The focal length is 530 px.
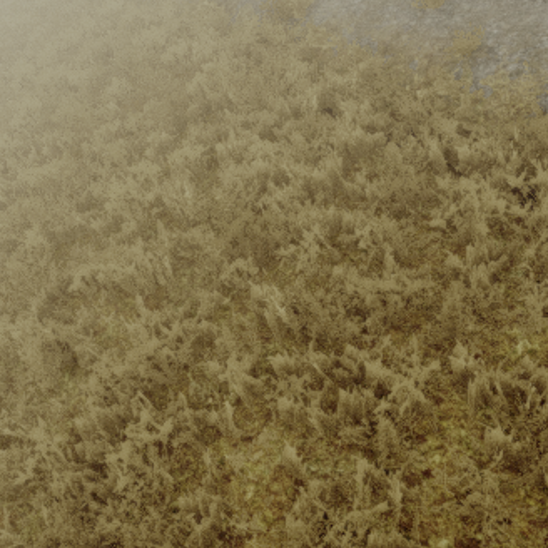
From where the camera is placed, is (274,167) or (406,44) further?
(406,44)

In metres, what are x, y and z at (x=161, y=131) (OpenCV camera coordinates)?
(-1.52, -1.92, 6.84)

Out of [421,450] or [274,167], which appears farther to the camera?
[274,167]

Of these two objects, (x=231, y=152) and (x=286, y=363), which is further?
(x=231, y=152)

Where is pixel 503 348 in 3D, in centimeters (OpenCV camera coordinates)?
(161, 50, 432)

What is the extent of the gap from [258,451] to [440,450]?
1247 mm

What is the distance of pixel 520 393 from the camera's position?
13.2ft

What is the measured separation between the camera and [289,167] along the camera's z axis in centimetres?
561

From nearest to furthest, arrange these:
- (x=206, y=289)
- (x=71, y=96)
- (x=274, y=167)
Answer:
1. (x=206, y=289)
2. (x=274, y=167)
3. (x=71, y=96)

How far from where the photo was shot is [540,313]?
13.2ft

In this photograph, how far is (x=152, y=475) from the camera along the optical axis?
411 centimetres

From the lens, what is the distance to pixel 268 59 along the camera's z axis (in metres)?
7.16

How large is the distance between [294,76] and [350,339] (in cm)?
380

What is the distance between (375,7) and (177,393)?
5387mm

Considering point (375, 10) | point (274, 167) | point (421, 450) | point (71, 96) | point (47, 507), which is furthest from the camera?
point (71, 96)

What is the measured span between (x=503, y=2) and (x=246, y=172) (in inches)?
142

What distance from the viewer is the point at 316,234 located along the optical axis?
521 cm

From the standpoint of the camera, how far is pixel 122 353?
4975 mm

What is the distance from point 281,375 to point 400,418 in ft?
2.98

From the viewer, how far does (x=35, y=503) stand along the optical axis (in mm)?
4212

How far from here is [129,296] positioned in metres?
5.45

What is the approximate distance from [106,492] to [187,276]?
6.83ft

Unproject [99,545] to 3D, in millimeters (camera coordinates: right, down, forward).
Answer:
(-1271, 1918, 3881)
